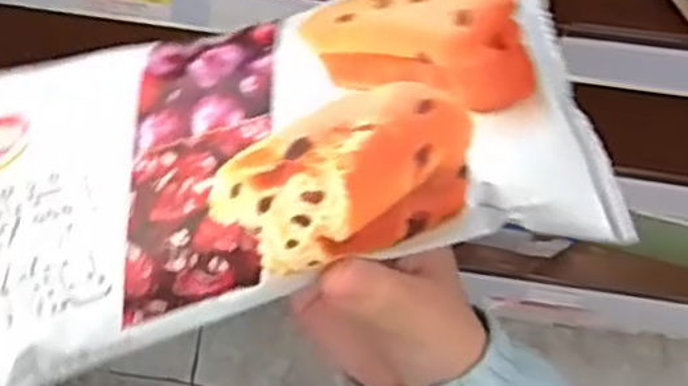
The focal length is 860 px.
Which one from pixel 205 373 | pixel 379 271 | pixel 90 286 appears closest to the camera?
pixel 90 286

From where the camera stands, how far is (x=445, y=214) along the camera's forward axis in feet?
0.814

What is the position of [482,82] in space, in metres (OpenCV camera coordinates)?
(0.038, -0.031, 0.247)

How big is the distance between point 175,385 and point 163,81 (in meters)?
1.159

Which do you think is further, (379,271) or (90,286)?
(379,271)

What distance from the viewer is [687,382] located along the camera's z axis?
142.7cm

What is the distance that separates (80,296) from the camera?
231mm

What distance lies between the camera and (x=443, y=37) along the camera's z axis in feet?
0.806

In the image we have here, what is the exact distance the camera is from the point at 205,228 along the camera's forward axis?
0.234 metres

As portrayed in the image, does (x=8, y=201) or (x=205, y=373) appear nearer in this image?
(x=8, y=201)

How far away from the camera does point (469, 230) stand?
0.853 feet

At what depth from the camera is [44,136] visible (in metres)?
0.234

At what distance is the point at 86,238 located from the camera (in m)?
0.231

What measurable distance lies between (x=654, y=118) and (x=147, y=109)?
942 mm

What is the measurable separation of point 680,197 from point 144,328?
3.214 ft

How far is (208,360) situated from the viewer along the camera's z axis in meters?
1.341

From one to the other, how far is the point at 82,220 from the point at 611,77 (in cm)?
63.2

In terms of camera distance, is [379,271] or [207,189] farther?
[379,271]

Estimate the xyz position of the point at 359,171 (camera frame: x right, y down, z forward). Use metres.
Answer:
(0.004, -0.006, 0.239)

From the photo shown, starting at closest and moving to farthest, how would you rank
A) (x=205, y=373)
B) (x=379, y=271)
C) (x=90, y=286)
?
(x=90, y=286) → (x=379, y=271) → (x=205, y=373)

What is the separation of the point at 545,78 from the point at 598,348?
48.53 inches

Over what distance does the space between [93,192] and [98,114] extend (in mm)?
22

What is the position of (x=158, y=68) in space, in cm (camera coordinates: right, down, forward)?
(-5.2, -3.5, 23.7)
